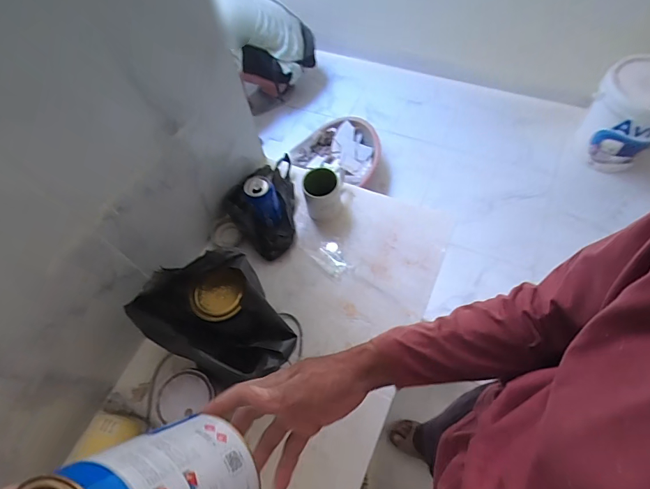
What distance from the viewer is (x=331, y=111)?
2.10 m

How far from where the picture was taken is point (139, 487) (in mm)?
232

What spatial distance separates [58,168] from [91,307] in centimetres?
48.5

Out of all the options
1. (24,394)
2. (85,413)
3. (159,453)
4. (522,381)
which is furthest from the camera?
(85,413)

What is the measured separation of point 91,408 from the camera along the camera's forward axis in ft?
2.31

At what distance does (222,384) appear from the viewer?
2.098ft

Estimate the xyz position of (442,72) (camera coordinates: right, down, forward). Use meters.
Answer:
(0.651, -0.952, 2.180)

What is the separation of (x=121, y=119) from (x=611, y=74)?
68.52 inches

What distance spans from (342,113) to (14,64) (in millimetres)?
1519

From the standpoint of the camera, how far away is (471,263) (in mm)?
1596

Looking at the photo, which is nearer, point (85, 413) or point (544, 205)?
point (85, 413)

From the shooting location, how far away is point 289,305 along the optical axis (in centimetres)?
82.3

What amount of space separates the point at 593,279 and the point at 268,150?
1.93m

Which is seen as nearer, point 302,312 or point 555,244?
point 302,312

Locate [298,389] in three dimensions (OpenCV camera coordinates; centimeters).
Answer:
(-2.5, 13.7, 37.3)

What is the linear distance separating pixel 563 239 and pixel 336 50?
168.4 cm

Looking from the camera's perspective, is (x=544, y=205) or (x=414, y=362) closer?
(x=414, y=362)

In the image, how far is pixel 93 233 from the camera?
0.60 metres

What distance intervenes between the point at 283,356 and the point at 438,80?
2.02 metres

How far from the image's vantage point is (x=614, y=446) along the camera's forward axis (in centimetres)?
22.1

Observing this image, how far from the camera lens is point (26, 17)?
2.527ft

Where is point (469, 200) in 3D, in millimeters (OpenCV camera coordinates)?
(631, -191, 1726)

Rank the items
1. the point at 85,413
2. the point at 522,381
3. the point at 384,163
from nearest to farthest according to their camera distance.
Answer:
the point at 522,381 < the point at 85,413 < the point at 384,163
